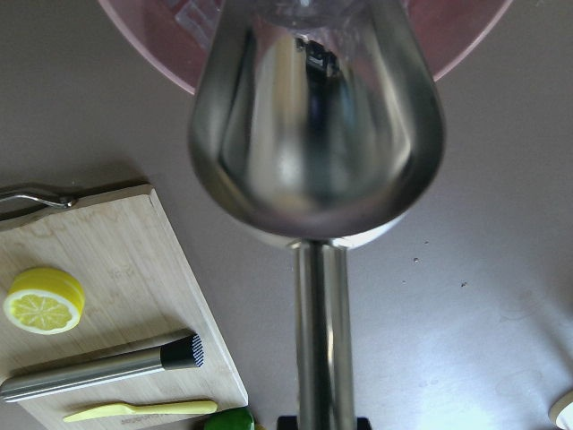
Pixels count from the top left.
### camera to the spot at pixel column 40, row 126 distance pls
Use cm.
29.2

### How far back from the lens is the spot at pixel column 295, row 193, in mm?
111

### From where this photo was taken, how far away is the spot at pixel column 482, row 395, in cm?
60.4

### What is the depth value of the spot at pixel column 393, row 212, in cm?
11.7

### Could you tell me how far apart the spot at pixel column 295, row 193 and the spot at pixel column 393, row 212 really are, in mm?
29

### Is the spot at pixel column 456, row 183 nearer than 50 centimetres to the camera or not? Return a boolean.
true

